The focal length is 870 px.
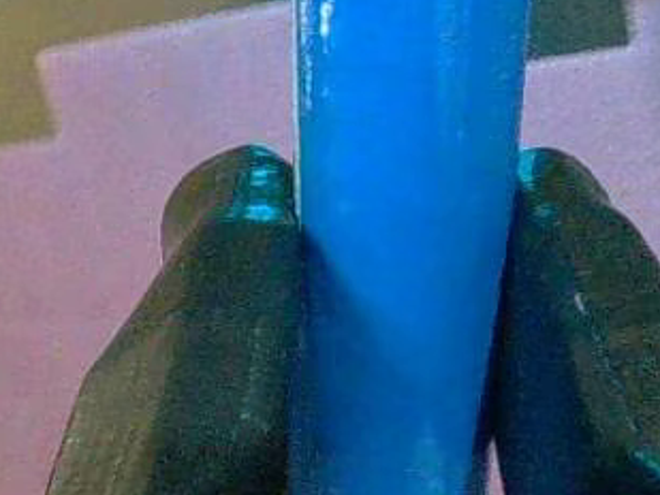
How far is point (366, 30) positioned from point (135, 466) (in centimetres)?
3.9

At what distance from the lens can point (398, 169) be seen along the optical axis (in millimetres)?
74

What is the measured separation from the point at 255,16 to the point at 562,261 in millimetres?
254

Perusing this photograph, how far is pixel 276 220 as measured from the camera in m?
0.08

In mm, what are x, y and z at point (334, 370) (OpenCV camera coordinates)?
(0, 11, 82)

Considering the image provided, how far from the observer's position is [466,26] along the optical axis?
0.234 feet

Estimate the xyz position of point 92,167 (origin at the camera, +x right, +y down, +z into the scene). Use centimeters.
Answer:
(-9.8, -3.4, 34.9)

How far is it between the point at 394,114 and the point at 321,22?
0.034ft

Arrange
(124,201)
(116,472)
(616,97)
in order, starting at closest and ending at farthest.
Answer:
(116,472)
(616,97)
(124,201)

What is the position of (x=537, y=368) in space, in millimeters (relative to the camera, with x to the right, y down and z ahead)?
(18, 10, 74)

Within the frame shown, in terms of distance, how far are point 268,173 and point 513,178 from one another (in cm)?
2.4

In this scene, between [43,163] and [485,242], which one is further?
[43,163]

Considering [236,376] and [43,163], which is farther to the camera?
[43,163]

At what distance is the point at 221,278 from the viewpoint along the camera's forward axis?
71mm

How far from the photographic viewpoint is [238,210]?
0.260 feet

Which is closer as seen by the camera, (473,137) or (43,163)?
(473,137)

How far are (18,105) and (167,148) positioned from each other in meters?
0.07

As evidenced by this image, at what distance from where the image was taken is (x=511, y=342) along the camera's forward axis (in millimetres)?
81

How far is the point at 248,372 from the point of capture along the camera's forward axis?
0.06 m

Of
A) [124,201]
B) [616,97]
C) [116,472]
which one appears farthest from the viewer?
[124,201]

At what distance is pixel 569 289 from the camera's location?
0.234ft

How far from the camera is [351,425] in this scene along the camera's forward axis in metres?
0.08
